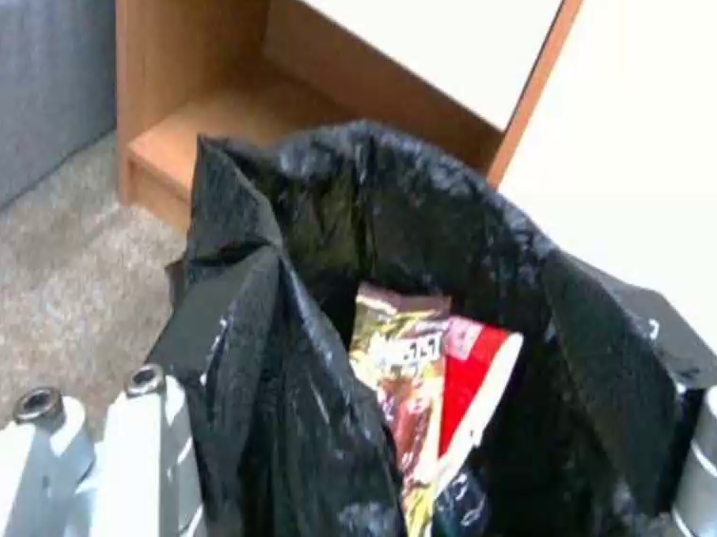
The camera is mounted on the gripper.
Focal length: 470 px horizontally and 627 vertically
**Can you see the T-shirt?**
No

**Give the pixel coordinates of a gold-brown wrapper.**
(x=399, y=363)

